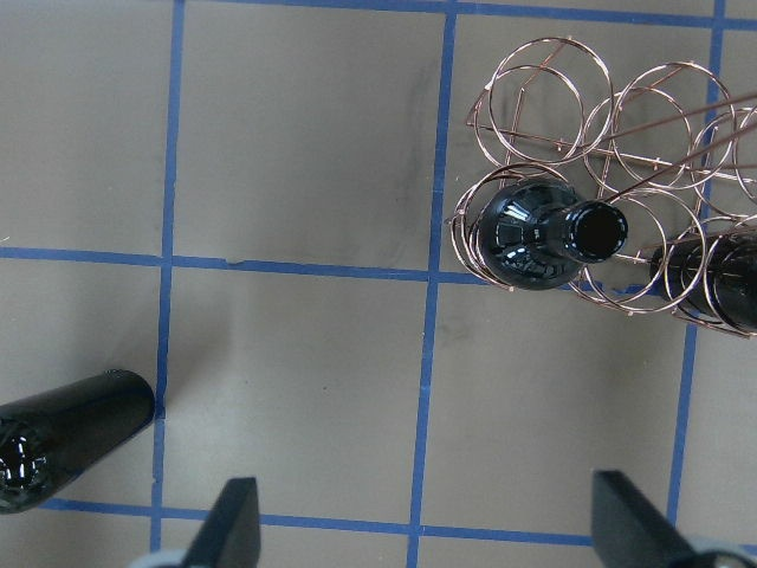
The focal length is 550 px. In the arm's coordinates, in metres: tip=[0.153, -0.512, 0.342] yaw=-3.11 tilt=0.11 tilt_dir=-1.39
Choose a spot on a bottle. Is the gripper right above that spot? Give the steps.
Bottle: pixel (56, 431)
Where the gripper would land: (402, 344)
Gap right in the picture ≈ -0.234 m
Gap up in the picture ≈ -0.036 m
Picture right, in the arm's axes = (cos(yaw), sin(yaw)) = (cos(-3.11), sin(-3.11)) = (-1.000, -0.032)
Picture up, in the arm's axes = (-sin(yaw), cos(yaw)) = (0.032, -1.000)
Move = gap right × picture right + gap up × picture up = -0.234 × (-1.000, -0.032) + (-0.036) × (0.032, -1.000) = (0.233, 0.043) m
Target = tip + move = (0.153, -0.512) + (0.233, 0.043) = (0.386, -0.469) m
Distance to move = √(0.233² + 0.043²) = 0.237 m
Lined up (within 0.02 m)? 0.237 ≥ 0.02, so no
